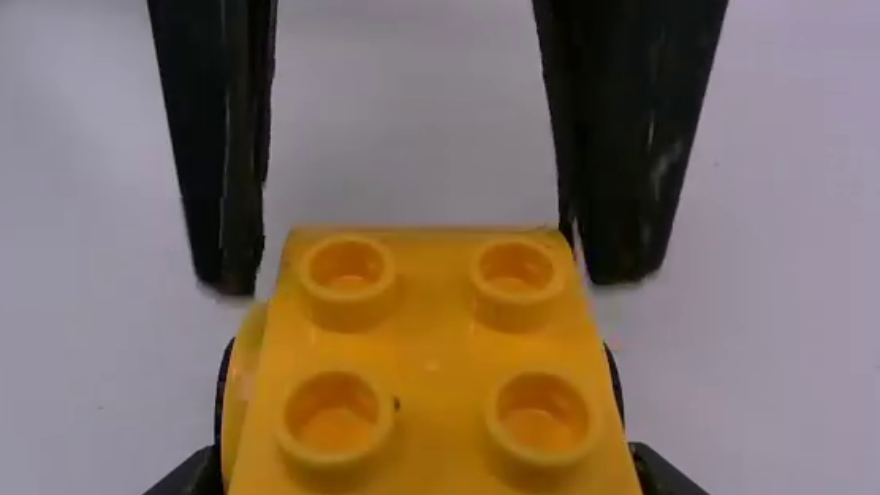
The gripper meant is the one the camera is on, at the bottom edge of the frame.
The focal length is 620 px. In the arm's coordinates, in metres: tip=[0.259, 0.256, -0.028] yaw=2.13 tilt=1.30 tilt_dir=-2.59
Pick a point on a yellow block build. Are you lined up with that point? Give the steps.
Yellow block build: at (428, 468)
Spot straight below the gripper: (425, 482)
Gap right in the picture ~ -0.001 m
Gap up in the picture ~ -0.022 m, after correcting for the viewing angle (in raw pixels, the point is above the landing spot)
Picture right, in the arm's axes = (cos(yaw), sin(yaw)) = (cos(2.13), sin(2.13)) = (-0.531, 0.848)
Picture up, in the arm's axes = (-sin(yaw), cos(yaw)) = (-0.848, -0.531)
Move = gap right * picture right + gap up * picture up = -0.001 * (-0.531, 0.848) + (-0.022) * (-0.848, -0.531) = (0.019, 0.011) m
New position = tip + move = (0.259, 0.256) + (0.019, 0.011) = (0.278, 0.267) m
Distance to move = sqrt(0.019**2 + 0.011**2) = 0.022 m
Lined up (within 0.02 m)? 0.022 >= 0.02, so no
